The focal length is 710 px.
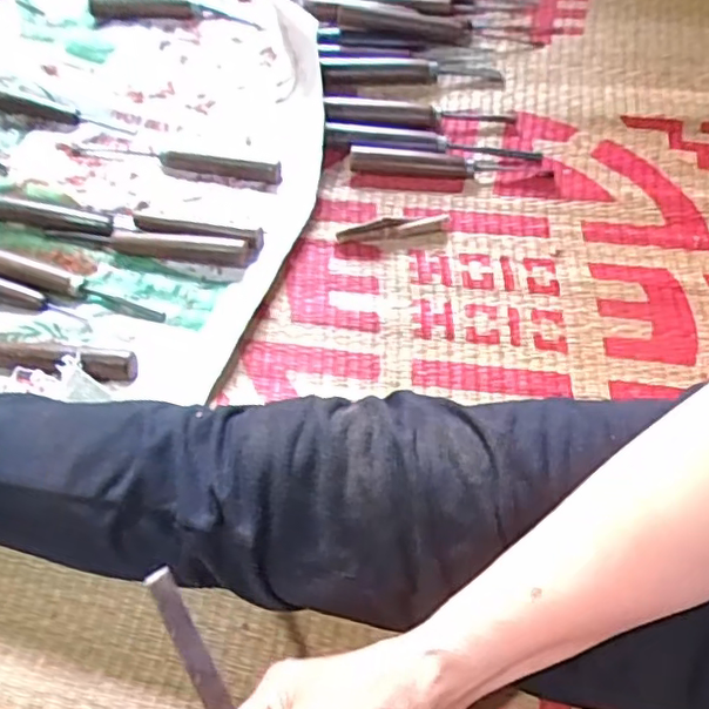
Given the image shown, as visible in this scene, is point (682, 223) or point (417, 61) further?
point (417, 61)

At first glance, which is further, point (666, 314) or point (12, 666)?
point (666, 314)

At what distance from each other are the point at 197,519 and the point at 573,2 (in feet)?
1.93

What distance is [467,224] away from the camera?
0.57m

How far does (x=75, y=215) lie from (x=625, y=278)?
43.5cm

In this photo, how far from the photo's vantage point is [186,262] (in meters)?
0.55

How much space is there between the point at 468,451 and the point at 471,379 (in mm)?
152

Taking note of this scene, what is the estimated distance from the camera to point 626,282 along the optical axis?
54.1 cm

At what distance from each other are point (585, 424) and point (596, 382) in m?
0.14

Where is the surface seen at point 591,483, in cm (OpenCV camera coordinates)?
(11.5, 6.2, 34.3)

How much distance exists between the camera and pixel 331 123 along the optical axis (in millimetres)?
592

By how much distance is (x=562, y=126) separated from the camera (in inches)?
23.90

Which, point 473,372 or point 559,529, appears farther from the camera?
point 473,372

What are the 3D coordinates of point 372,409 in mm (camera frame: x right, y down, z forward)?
(10, 30, 391)

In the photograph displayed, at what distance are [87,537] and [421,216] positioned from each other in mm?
342

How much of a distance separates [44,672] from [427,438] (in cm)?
27.6

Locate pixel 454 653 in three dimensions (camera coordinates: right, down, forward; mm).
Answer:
(47, 140, 332)

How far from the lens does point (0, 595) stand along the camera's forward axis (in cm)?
45.7

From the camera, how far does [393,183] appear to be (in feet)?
1.92

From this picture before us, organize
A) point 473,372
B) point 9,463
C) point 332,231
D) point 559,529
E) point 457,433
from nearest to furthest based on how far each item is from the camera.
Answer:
point 559,529
point 457,433
point 9,463
point 473,372
point 332,231

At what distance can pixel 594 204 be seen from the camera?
0.57 m

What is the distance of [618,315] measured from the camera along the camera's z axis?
1.740 feet

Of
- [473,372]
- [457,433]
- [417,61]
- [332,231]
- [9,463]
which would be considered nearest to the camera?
[457,433]
